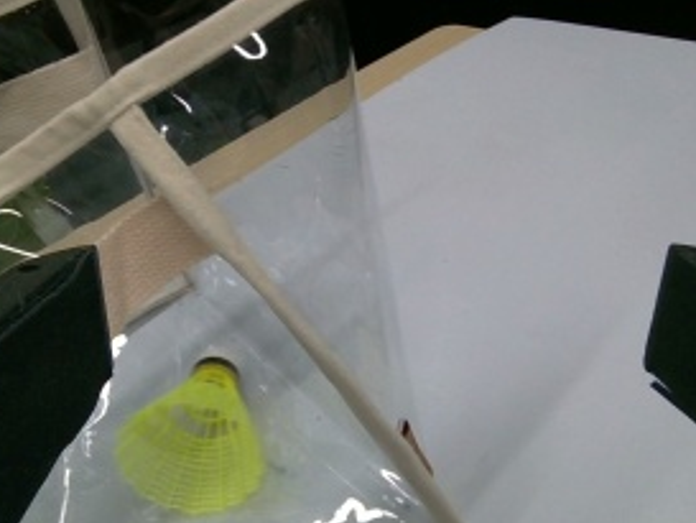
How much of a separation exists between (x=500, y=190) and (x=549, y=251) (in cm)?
7.1

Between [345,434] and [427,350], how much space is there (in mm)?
65

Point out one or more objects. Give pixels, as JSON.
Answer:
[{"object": "glossy clear-plastic bag", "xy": [309, 213]}, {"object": "yellow plastic-mesh shuttlecock", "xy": [195, 447]}]

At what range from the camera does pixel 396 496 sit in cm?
24.6

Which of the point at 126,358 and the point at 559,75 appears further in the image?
the point at 559,75

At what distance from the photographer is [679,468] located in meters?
0.24

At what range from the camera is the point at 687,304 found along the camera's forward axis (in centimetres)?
8.3

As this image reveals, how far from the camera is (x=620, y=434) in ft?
0.82

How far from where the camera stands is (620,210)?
1.198ft

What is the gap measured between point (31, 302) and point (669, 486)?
0.834 feet

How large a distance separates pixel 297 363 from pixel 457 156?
22.3 centimetres

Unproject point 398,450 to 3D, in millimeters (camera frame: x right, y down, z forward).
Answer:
(18, 68, 201)

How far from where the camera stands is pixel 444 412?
27.4cm

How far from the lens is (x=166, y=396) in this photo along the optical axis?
302mm

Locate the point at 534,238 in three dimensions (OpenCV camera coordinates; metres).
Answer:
(0.119, -0.015, 0.357)

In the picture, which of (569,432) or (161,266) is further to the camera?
(569,432)

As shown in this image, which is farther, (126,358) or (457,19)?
(457,19)

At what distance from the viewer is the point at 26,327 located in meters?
0.07
